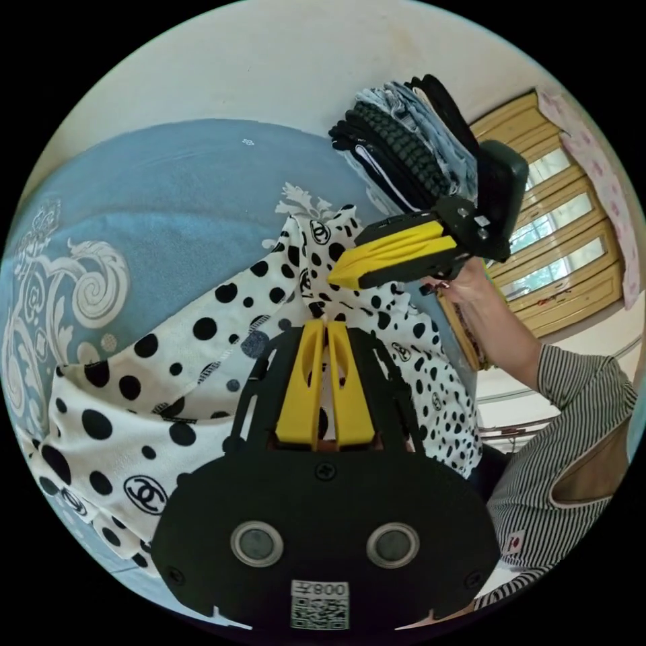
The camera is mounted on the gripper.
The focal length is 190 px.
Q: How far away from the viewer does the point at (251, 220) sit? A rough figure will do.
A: About 23 cm
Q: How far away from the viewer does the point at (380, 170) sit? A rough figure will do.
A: About 49 cm
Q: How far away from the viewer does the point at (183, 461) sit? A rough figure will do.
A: About 11 cm
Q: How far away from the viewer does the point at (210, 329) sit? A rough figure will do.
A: About 16 cm
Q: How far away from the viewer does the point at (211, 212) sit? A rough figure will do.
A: About 19 cm
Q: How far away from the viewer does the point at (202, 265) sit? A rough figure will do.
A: About 18 cm
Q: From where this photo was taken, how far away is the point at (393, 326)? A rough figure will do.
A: About 33 cm
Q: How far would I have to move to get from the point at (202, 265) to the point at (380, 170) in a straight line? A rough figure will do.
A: About 65 cm
